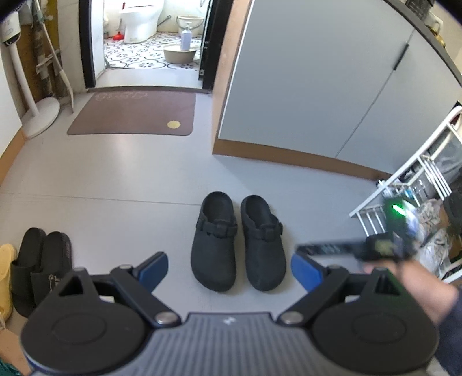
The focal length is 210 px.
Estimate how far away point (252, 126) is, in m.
0.658
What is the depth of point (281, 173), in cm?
80.0
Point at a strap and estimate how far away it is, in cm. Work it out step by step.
Location: (220, 230)
Edge pixels: (196, 224), (236, 232)
Span in the image = √((236 − 196)² + (232 − 224)²) = 41 px
Physical span ≈ 10.5 cm
Depth = focal length × physical span / span in the image = 210 × 10.5 / 41 = 53.8 cm
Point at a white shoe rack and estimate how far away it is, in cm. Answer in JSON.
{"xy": [371, 216], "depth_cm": 78.4}
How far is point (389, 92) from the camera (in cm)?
49.8
